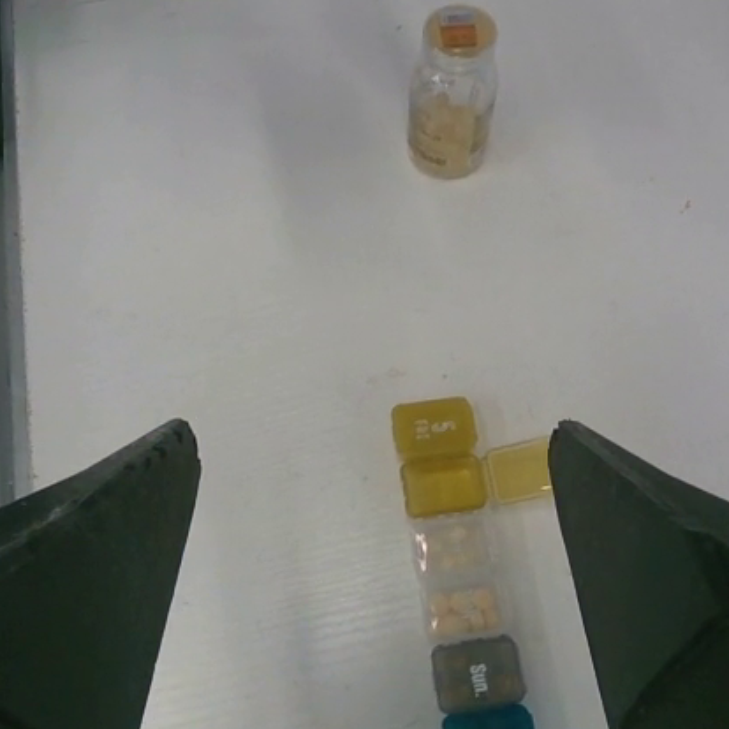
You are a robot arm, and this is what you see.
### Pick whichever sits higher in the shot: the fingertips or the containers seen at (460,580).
The fingertips are higher in the shot.

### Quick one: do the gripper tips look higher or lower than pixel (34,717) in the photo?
The gripper tips are higher in the photo.

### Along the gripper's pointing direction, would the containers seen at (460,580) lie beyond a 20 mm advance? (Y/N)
Y.

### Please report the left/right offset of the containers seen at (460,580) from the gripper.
About 0.040 m to the right.

